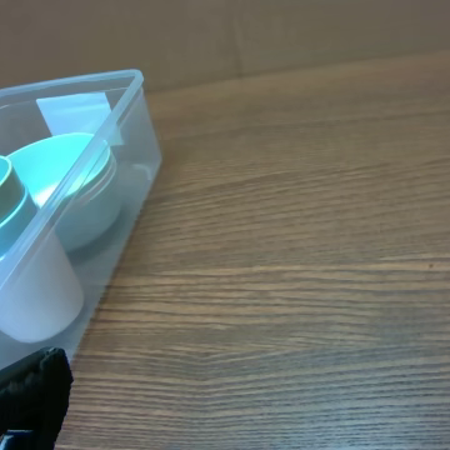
Q1. what's the forward distance to the container at (x=28, y=113) from the fingertips along the tool axis
[1] 153.0 cm [2] 75.6 cm [3] 309.8 cm [4] 37.3 cm
A1. [4] 37.3 cm

Q2. How far left or right of the fingertips is the container at (x=28, y=113)?
[1] 25.0 cm right [2] 25.0 cm left
A2. [2] 25.0 cm left

